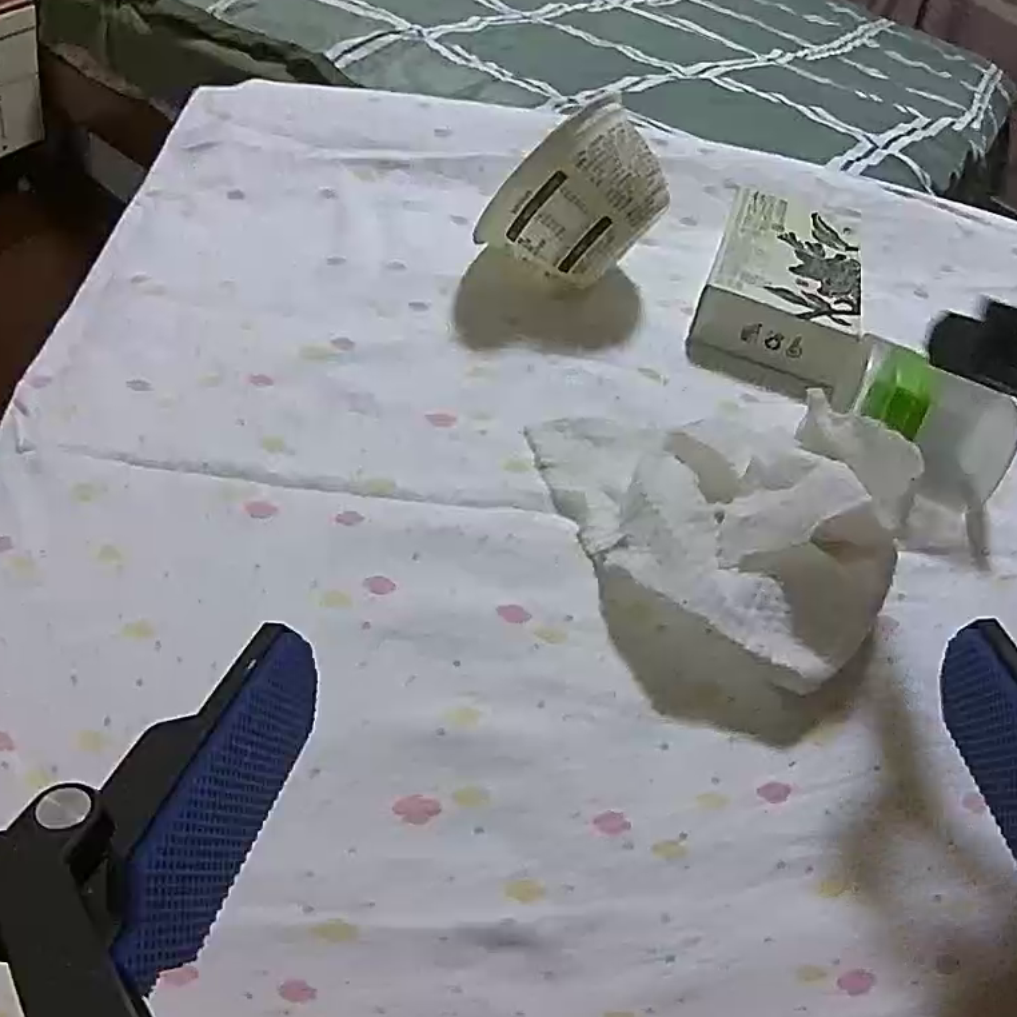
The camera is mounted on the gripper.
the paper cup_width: 7 cm
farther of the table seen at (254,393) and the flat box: The flat box
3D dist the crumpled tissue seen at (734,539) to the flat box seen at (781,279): 16 cm
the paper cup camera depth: 33 cm
